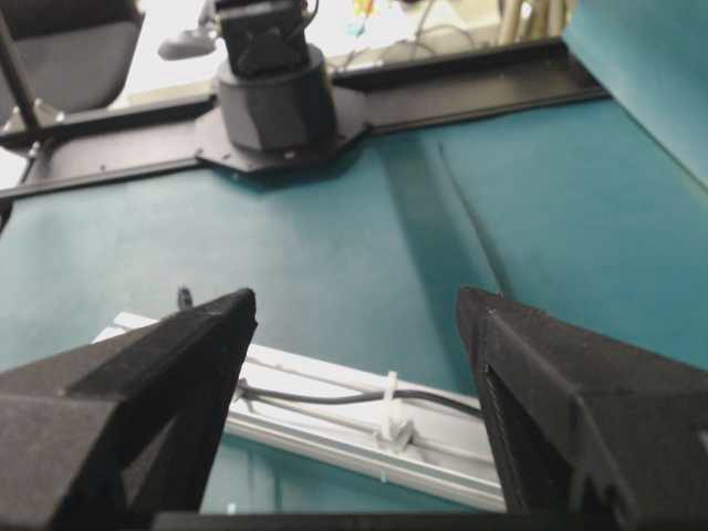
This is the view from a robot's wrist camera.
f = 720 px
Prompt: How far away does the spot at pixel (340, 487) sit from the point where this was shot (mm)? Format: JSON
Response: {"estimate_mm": 456}

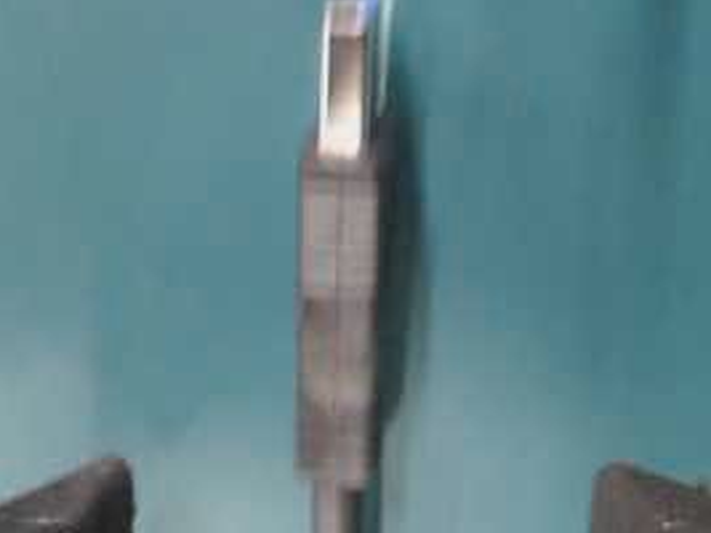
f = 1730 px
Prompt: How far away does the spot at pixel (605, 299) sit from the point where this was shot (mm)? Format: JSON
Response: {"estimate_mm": 171}

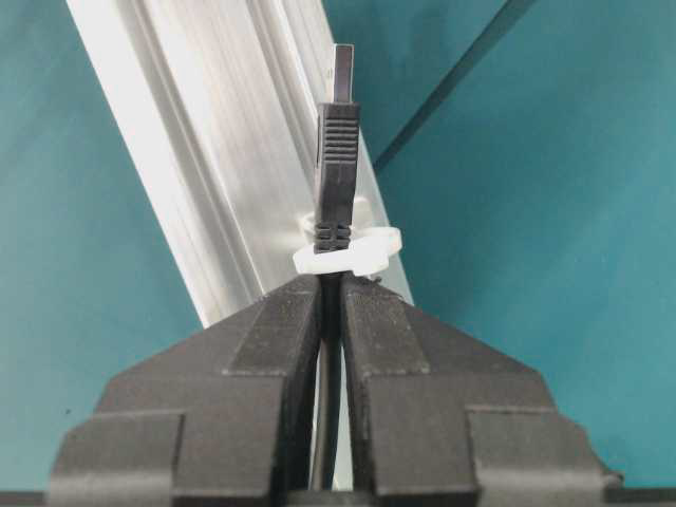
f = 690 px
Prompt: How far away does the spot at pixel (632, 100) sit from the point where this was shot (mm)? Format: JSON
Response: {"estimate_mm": 232}

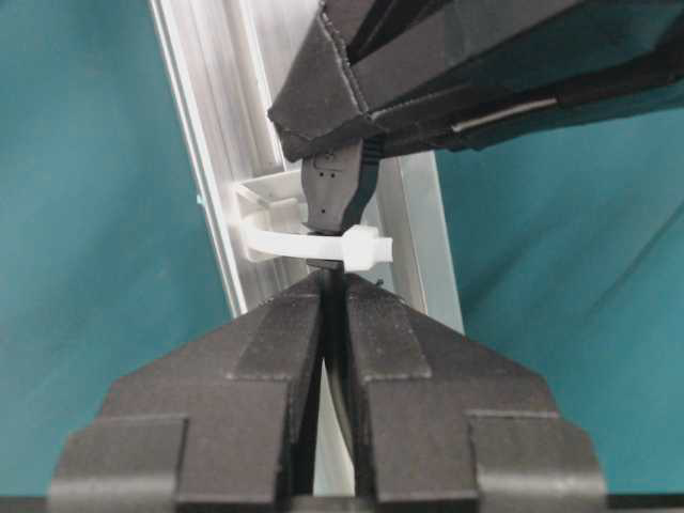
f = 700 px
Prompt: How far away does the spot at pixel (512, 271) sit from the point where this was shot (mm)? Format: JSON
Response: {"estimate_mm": 236}

